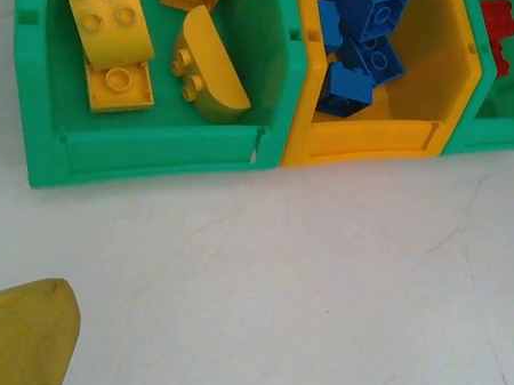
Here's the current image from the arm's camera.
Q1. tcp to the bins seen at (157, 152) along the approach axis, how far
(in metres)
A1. 0.118 metres

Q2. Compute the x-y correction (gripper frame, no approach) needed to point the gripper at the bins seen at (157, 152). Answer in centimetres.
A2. 6.7 centimetres left, then 2.8 centimetres down

